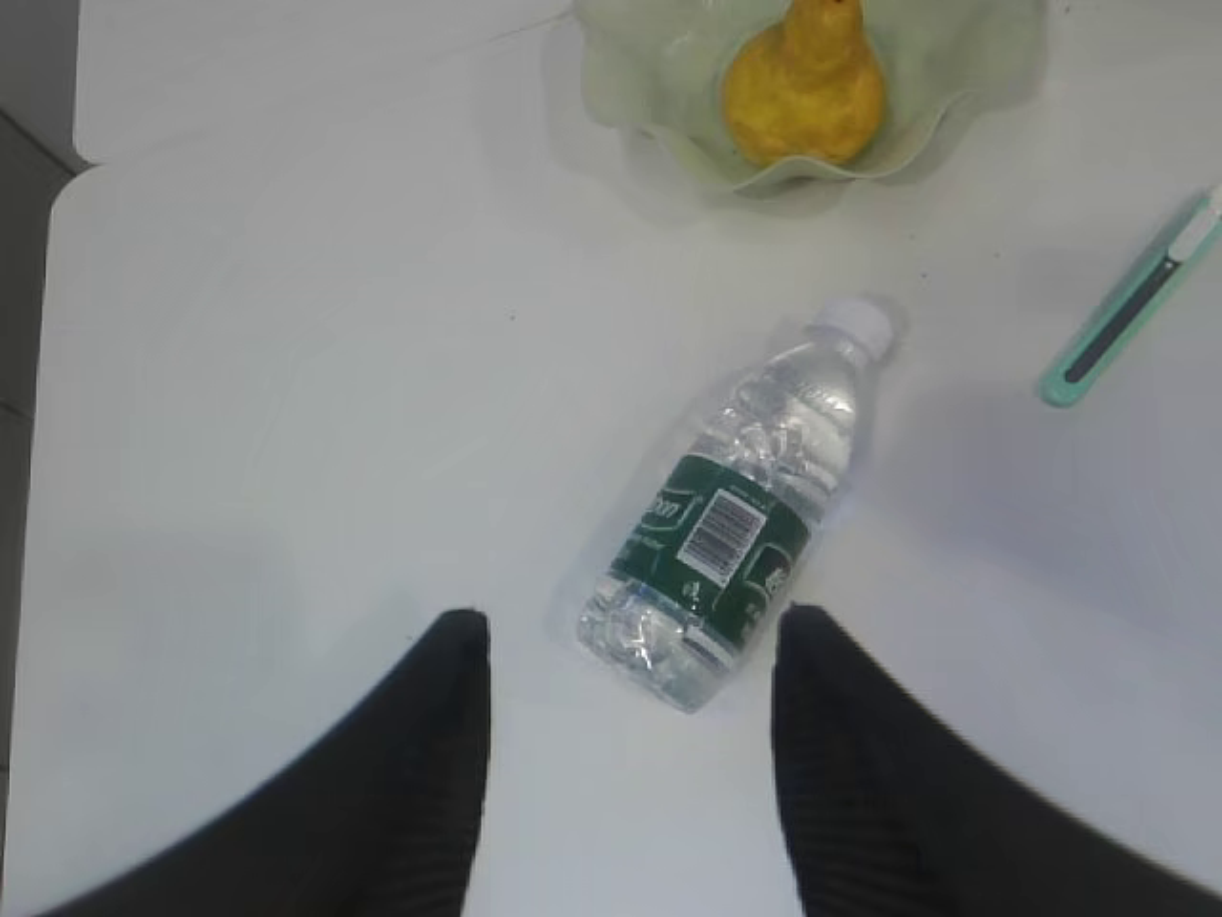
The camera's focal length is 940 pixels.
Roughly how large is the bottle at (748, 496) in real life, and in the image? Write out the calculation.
Physical size ≈ 17.8 cm
Endpoints: (632, 678), (872, 304)
Size in pixels = sqrt((872 - 632)^2 + (678 - 304)^2) = 444 px
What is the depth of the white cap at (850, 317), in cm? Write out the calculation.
Physical size ≈ 3.1 cm
Endpoints: (827, 305), (892, 340)
Size in pixels = sqrt((892 - 827)^2 + (340 - 305)^2) = 74 px
Depth = focal length * physical size / size in pixels = 940 * 3.1 / 74 = 39.4 cm
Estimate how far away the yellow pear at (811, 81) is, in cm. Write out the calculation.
Physical size ≈ 7.2 cm
Endpoints: (722, 84), (882, 80)
Size in pixels = sqrt((882 - 722)^2 + (84 - 80)^2) = 160 px
Depth = focal length * physical size / size in pixels = 940 * 7.2 / 160 = 42.3 cm
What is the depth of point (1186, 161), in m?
0.428
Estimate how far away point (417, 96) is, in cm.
54.4
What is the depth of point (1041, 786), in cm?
34.2
